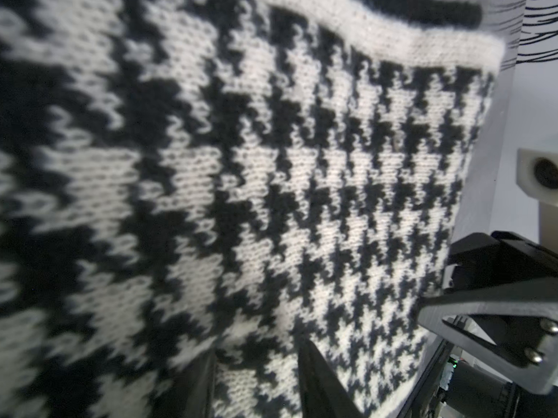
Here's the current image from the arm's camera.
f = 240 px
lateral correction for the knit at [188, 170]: left
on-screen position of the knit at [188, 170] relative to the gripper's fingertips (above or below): above
